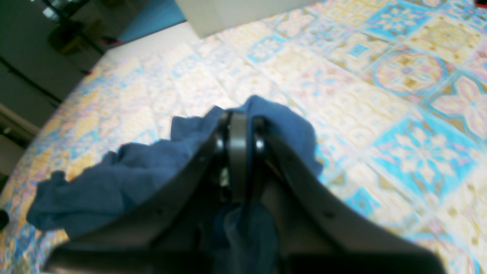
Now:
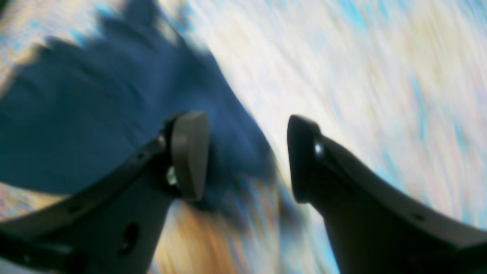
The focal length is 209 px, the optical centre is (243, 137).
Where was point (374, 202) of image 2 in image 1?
on the gripper
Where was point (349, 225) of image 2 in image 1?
on the gripper
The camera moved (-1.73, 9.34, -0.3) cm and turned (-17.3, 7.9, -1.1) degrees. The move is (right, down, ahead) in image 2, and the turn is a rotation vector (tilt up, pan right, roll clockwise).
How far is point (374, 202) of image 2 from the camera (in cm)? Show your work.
Match in image 1: it moves with the camera, so can't triangulate
Depth by eye ≈ 5.7 cm
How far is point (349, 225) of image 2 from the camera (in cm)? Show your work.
Match in image 1: it moves with the camera, so can't triangulate
Depth by eye ≈ 6.8 cm
